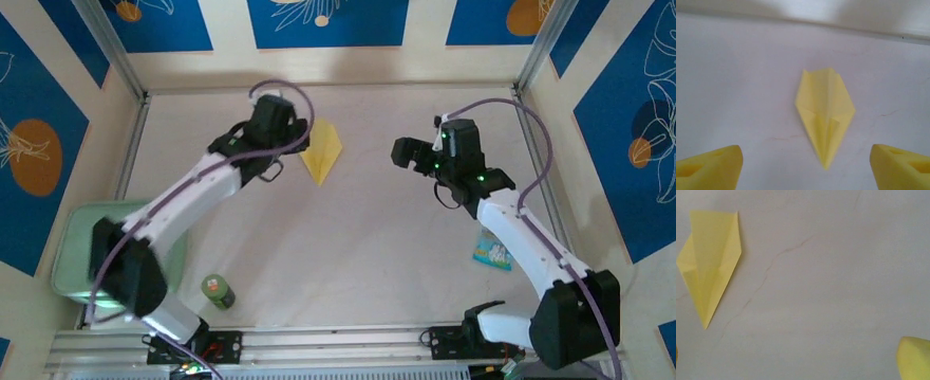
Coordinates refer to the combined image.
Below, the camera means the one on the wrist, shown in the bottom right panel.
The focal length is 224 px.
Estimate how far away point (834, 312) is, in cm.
28.2
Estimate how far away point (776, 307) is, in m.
0.316
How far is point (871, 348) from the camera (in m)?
0.251
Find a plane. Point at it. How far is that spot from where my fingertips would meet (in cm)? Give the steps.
Where the fingertips would meet: at (786, 347), depth ≈ 9.4 cm
Plane: at (711, 261), depth ≈ 37.9 cm
Forward = object depth − fingertip depth = 37.9 − 9.4 = 28.5 cm
Right of the fingertips ≈ -12.3 cm
Down from the fingertips ≈ -4.3 cm
Total distance = √(forward² + right² + down²) = √(28.5² + (-12.3)² + (-4.3)²) = 31.3 cm
